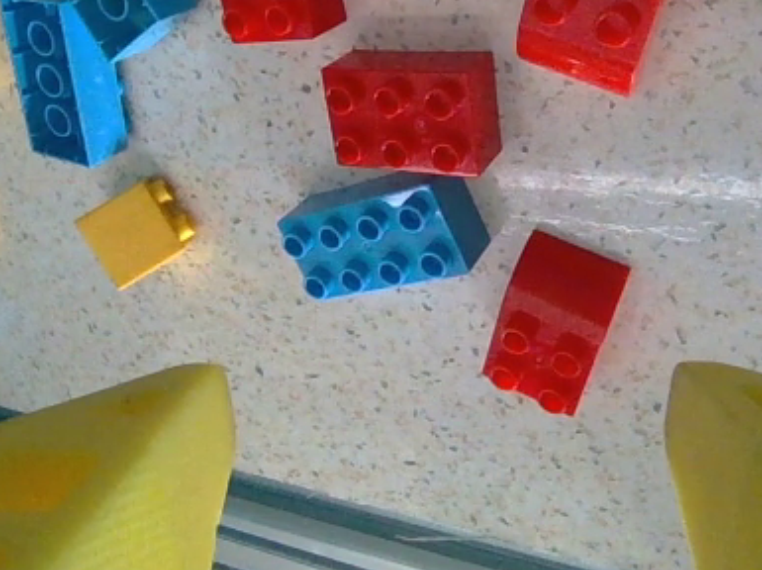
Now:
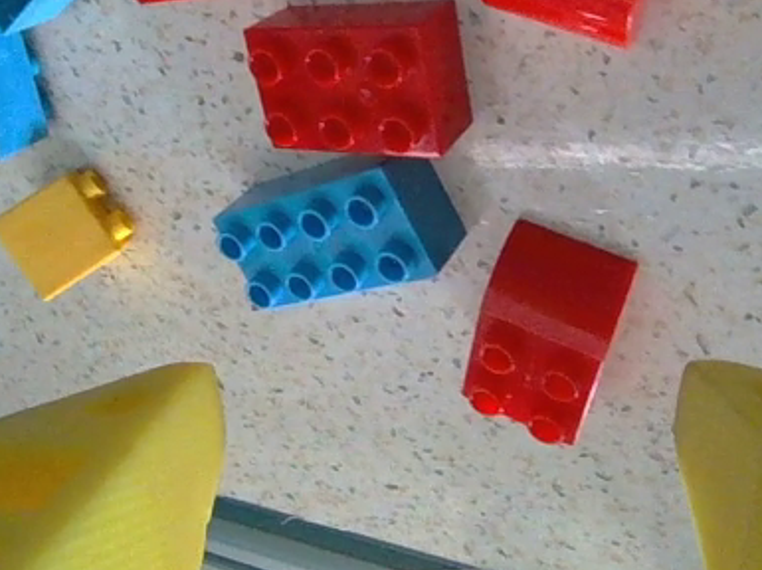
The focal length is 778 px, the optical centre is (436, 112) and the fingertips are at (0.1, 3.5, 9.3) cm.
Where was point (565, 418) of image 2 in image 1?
[568, 392]
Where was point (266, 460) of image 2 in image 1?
[295, 440]
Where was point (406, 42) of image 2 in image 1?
[457, 85]
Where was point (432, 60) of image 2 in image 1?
[475, 99]
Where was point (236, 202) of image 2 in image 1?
[294, 210]
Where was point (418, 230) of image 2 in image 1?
[455, 235]
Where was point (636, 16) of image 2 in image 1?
[637, 74]
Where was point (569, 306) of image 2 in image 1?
[575, 300]
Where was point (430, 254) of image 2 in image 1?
[464, 255]
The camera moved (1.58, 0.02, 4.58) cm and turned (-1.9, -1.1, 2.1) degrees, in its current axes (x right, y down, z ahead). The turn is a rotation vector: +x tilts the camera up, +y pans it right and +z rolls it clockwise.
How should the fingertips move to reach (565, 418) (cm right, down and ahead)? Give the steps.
In image 1: (568, 392)
Lens distortion: small
Corrected for the turn = (568, 392) rotated by (1.9, 1.1, -2.1) degrees = (591, 359)
Parallax in y = 359 − 418 = -59 px
Pixels from centre = 359 − 112 = 247 px
Depth = (focal length × move down − pixels from centre × move ahead) ÷ parallax = (778 × 0.02 − 247 × 4.58) ÷ (-59) = (15.56 − 1131.26) ÷ (-59) = -1115.7 ÷ (-59) = 18.9 cm
Right of the camera = (x − centre x) × depth ÷ focal length = (565 − 436) × 18.9 ÷ 778 = 3.1 cm
Down from the camera = (y − centre y) × depth ÷ focal length = (418 − 112) × 18.9 ÷ 778 = 7.4 cm
From the fingertips = (right, down, depth) − fingertips = (3.1, 7.4, 18.9) − (0.1, 3.5, 9.3) = (3.0, 3.9, 9.6) cm
Would closing now pinch that exact spot? no
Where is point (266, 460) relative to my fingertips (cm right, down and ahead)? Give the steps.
In image 1: (295, 440)
Lens distortion: small
Corrected for the turn = (295, 440) rotated by (1.9, 1.1, -2.1) degrees = (324, 414)
Parallax in x = 324 − 266 = 58 px
Pixels from centre = 324 − 436 = -112 px
Depth = (focal length × move right − pixels from centre × move ahead) ÷ parallax = (778 × 1.58 − (-112) × 4.58) ÷ 58 = (1229.24 − (-512.96)) ÷ 58 = 1742.2 ÷ 58 = 30.0 cm
Right of the camera = (x − centre x) × depth ÷ focal length = (266 − 436) × 30.0 ÷ 778 = -6.6 cm
Down from the camera = (y − centre y) × depth ÷ focal length = (460 − 112) × 30.0 ÷ 778 = 13.4 cm
From the fingertips = (right, down, depth) − fingertips = (-6.6, 13.4, 30.0) − (0.1, 3.5, 9.3) = (-6.7, 9.9, 20.7) cm
Would closing now pinch that exact spot? no
